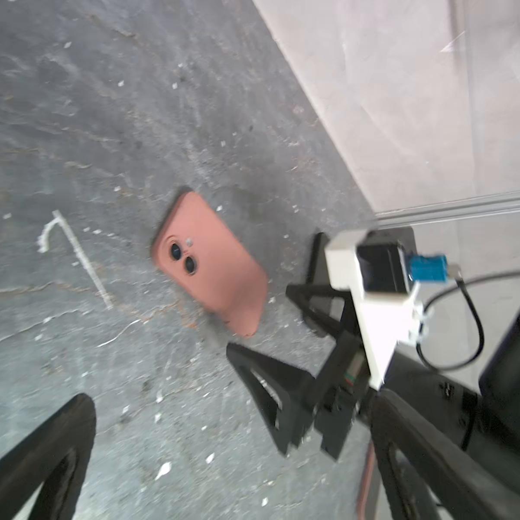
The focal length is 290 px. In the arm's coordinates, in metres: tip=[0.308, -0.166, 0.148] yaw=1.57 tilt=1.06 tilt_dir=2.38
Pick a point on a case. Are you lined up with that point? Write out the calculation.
Case: at (210, 265)
Where the gripper would land if lowered straight down: (57, 370)
Offset right in the picture ≈ 0.121 m
Offset up in the picture ≈ 0.074 m
Picture right, in the arm's axes = (cos(yaw), sin(yaw)) = (cos(1.57), sin(1.57)) = (0.001, 1.000)
Picture up, in the arm's axes = (-sin(yaw), cos(yaw)) = (-1.000, 0.001)
Move = offset right × picture right + offset up × picture up = 0.121 × (0.001, 1.000) + 0.074 × (-1.000, 0.001) = (-0.074, 0.121) m
Target = tip + move = (0.308, -0.166) + (-0.074, 0.121) = (0.234, -0.045) m
Distance to move = √((-0.074)² + 0.121²) = 0.142 m
Lined up (within 0.02 m)? 0.142 ≥ 0.02, so no
